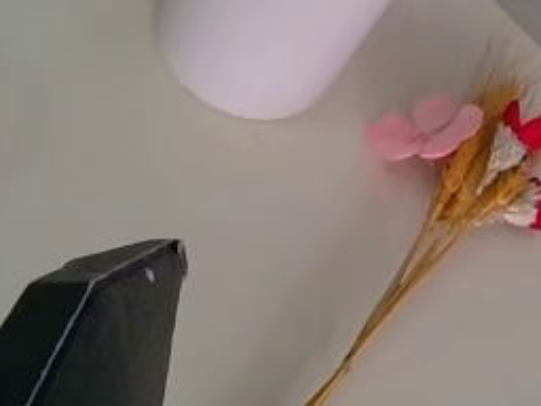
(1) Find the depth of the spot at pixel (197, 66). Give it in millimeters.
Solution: 326mm.
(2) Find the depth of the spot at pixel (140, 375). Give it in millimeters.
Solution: 90mm.
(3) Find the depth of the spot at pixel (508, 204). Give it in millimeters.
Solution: 371mm.
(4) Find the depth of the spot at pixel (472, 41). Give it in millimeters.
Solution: 421mm.
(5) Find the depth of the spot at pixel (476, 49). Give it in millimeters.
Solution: 418mm.
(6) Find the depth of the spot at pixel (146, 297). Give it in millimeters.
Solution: 92mm.
